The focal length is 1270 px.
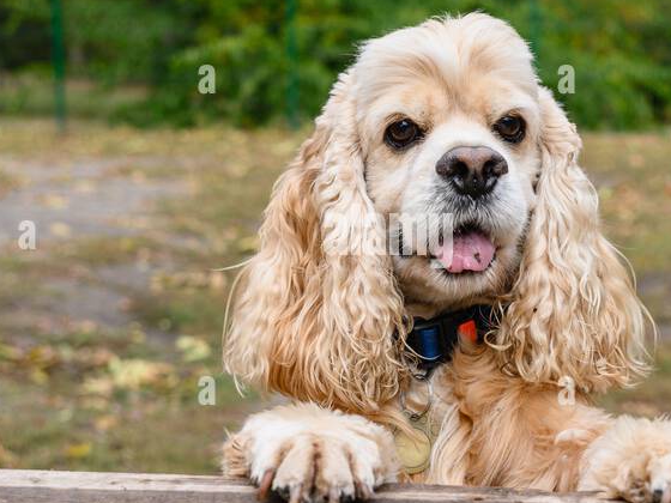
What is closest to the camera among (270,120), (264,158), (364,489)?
(364,489)

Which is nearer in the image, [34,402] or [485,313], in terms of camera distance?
[485,313]

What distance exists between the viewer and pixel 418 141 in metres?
2.57

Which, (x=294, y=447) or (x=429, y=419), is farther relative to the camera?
(x=429, y=419)

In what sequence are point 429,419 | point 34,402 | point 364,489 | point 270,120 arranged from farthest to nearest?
point 270,120 > point 34,402 > point 429,419 > point 364,489

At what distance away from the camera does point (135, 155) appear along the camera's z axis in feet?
48.2

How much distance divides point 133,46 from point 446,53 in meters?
17.4

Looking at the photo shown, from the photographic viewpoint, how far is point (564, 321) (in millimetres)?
2513

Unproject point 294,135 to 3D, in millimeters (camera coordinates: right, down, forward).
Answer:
(-525, -1481, 16343)

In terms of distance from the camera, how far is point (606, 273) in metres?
2.71

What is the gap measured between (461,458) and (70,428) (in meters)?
3.17

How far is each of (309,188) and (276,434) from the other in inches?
32.3

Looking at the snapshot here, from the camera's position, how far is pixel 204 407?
224 inches

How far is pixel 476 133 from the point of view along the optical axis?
8.22 ft

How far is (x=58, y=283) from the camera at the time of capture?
24.6 feet

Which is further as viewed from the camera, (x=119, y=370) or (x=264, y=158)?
(x=264, y=158)

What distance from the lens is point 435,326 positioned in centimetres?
265

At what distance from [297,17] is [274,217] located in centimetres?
1501

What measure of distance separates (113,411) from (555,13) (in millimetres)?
14220

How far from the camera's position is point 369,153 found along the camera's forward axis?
2.65m

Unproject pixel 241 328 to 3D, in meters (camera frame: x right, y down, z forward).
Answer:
(-0.20, 0.17, 2.71)

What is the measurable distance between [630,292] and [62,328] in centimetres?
444

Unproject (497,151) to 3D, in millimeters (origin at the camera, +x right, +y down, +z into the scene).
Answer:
(314, -193, 2438)
